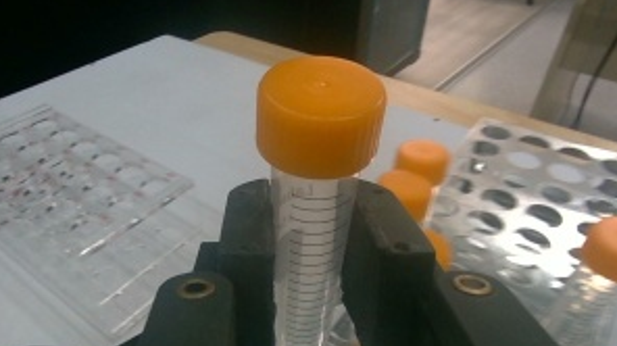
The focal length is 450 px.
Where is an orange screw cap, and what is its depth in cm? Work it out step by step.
Location: (424, 155)
Edges: (401, 148), (447, 169)
Apparent size = sqrt((447 - 401)^2 + (169 - 148)^2) = 51 px
Real size: about 1.9 cm
Depth = focal length * real size / apparent size = 450 * 1.9 / 51 = 16.8 cm
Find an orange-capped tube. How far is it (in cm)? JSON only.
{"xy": [319, 92], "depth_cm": 6.5}
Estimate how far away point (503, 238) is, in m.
0.223
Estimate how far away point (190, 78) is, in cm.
53.4
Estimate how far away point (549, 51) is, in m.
2.449
